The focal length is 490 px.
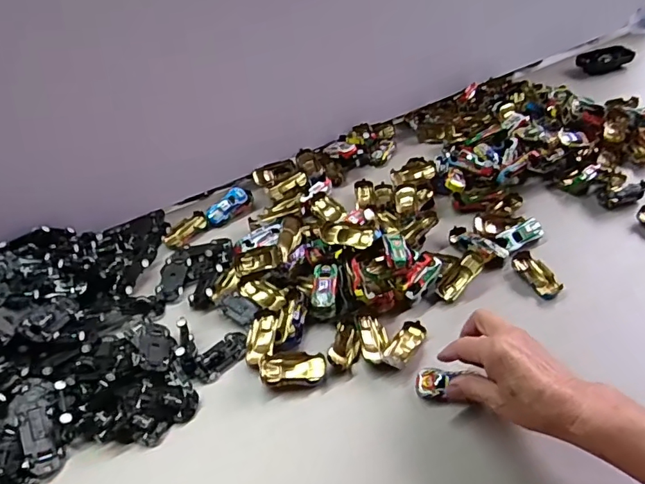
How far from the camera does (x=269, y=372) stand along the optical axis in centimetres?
48.6

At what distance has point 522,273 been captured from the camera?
562 millimetres

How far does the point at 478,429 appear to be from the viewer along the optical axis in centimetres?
42.9

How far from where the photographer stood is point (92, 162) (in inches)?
49.79

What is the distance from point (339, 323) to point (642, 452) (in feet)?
0.934

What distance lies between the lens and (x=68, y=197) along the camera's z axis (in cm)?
127.0

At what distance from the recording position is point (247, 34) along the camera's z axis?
1.228m

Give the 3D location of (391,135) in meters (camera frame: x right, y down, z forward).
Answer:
(0.110, -0.169, 0.778)

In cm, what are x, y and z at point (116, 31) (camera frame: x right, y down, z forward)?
(-49.8, -51.2, 122.2)

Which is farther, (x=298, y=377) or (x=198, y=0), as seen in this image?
(x=198, y=0)

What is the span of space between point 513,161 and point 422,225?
181mm

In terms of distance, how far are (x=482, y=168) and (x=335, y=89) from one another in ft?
2.173

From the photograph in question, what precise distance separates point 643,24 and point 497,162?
58.8 centimetres

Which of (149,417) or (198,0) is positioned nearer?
(149,417)

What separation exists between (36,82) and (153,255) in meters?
0.800

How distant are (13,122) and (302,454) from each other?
1.127 meters

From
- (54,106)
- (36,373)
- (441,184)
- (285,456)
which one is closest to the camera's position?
(285,456)

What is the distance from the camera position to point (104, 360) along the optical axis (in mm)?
501

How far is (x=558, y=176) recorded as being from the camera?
0.681 m

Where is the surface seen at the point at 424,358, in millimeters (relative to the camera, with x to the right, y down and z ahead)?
(103, 117, 488)

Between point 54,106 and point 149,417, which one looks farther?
point 54,106

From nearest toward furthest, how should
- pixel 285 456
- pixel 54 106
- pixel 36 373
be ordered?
1. pixel 285 456
2. pixel 36 373
3. pixel 54 106

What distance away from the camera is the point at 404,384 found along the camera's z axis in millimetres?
475
